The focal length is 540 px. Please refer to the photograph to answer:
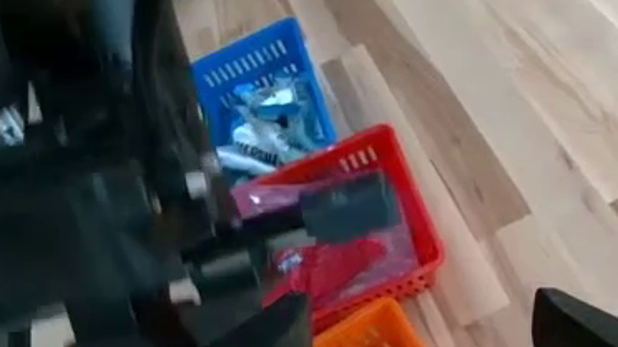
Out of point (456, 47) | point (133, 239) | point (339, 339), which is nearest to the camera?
point (133, 239)

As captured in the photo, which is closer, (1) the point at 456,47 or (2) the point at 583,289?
(2) the point at 583,289

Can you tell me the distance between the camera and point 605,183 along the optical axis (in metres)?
0.340

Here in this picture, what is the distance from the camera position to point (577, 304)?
89mm

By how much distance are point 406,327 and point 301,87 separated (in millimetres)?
238

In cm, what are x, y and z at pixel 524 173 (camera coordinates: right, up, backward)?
(15.3, 0.0, -36.9)

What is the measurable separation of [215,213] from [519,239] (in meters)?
0.228

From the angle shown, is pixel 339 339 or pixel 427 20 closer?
pixel 339 339

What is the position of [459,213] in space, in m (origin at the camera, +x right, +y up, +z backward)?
(0.107, -0.028, -0.372)

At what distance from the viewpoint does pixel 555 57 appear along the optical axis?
1.350 feet

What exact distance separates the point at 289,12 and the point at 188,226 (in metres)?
0.426

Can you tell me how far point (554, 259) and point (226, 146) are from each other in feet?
0.844

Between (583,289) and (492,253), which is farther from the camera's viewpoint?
(492,253)

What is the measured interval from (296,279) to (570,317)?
266mm

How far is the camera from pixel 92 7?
7.11 inches

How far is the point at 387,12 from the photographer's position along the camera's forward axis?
513 millimetres

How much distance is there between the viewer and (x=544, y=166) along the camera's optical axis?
1.198 feet

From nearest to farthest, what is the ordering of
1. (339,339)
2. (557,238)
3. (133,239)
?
(133,239) → (339,339) → (557,238)

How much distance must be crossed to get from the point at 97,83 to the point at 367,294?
191 mm

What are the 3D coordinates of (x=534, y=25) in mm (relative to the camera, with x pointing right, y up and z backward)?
(187, 123, -437)

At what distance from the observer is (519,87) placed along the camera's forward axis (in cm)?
41.0

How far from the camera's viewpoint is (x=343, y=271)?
0.334 m

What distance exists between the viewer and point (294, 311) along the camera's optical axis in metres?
0.091
